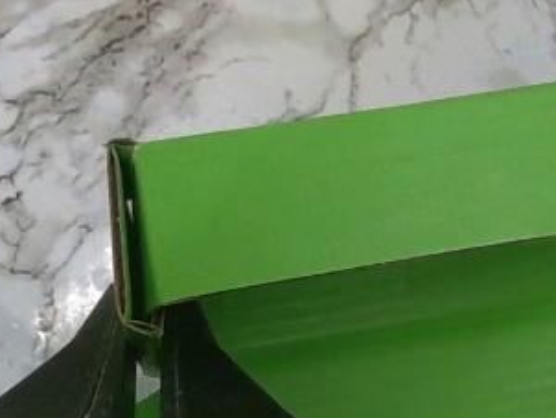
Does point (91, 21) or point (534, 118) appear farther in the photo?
point (91, 21)

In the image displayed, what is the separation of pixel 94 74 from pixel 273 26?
0.07 m

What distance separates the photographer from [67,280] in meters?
0.21

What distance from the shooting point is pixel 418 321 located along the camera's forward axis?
0.18 metres

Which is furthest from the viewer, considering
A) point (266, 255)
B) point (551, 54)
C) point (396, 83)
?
point (551, 54)

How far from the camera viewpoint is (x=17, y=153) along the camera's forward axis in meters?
0.22

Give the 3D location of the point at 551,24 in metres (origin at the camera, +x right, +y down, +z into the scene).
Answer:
(0.113, -0.077, 0.318)

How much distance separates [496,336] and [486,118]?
0.09m

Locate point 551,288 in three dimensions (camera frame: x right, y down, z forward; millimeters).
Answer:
(65, 19, 182)

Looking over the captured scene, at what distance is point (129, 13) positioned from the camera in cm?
24.9

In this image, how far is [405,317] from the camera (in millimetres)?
176

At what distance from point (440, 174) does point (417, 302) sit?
0.08 metres

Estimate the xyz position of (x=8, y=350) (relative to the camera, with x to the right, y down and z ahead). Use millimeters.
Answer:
(-75, 40, 194)

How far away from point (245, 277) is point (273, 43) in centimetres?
18.8

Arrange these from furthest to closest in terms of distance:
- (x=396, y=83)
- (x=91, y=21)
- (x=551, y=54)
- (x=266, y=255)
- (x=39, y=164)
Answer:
(x=551, y=54), (x=396, y=83), (x=91, y=21), (x=39, y=164), (x=266, y=255)

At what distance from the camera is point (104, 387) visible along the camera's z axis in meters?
0.09

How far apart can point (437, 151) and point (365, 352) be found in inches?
3.26

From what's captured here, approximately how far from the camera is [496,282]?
18.0 centimetres

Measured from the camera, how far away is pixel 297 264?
0.301 feet

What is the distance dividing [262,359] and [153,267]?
0.09m

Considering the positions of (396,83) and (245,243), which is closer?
(245,243)

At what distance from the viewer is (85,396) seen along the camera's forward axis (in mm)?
85

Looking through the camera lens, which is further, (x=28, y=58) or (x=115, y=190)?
(x=28, y=58)
